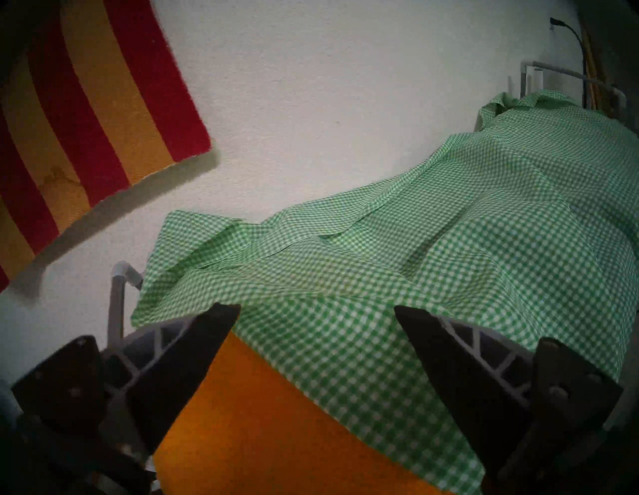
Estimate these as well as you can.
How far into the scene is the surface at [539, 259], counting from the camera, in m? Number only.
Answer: 0.176
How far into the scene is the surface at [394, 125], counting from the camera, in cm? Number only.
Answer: 38.0
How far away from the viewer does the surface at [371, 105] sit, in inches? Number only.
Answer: 13.5
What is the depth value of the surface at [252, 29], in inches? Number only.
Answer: 9.0
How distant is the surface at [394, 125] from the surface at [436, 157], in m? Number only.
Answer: 0.084
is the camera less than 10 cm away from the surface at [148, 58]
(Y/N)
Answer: N
